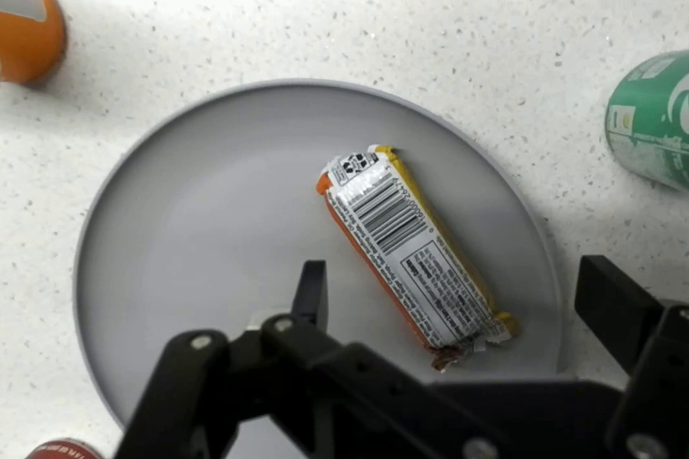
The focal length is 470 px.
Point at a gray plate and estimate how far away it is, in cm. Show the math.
Pixel: (208, 222)
Endpoints: (75, 265), (530, 216)
Size in pixels = √((530 - 75)² + (265 - 216)²) = 458 px
Actual size ≈ 24.1 cm
Depth = focal length × actual size / size in pixels = 470 × 24.1 / 458 = 24.7 cm
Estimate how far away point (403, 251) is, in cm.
22.2
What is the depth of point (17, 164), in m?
0.260
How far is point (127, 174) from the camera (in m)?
0.241
